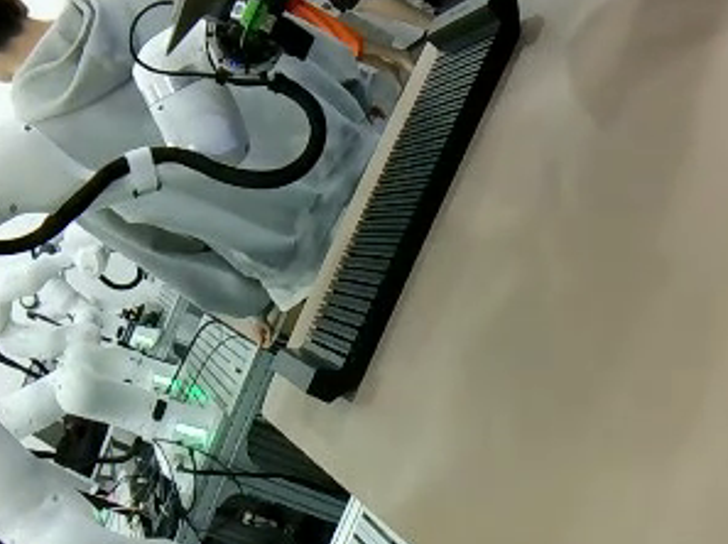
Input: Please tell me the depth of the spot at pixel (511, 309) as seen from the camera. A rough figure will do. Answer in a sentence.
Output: Relative to the camera, the spot at pixel (511, 309) sits at a depth of 67 centimetres.
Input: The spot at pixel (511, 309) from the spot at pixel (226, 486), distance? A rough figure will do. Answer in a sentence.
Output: The actual distance between the spot at pixel (511, 309) and the spot at pixel (226, 486) is close to 150 centimetres.
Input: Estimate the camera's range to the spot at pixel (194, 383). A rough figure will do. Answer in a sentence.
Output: The spot at pixel (194, 383) appears at a camera distance of 256 centimetres.
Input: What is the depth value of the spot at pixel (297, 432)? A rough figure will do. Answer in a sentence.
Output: Measured from the camera, the spot at pixel (297, 432) is 101 centimetres away.
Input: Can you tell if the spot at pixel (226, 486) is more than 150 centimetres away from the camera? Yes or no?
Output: Yes
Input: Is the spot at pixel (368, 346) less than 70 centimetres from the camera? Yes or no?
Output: No
